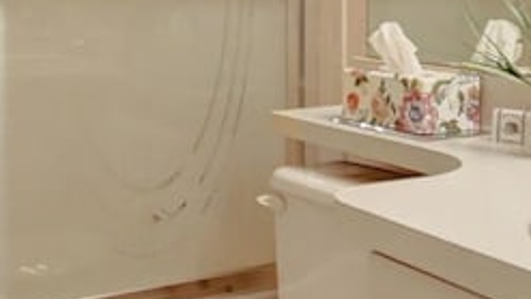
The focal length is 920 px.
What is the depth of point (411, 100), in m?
1.647
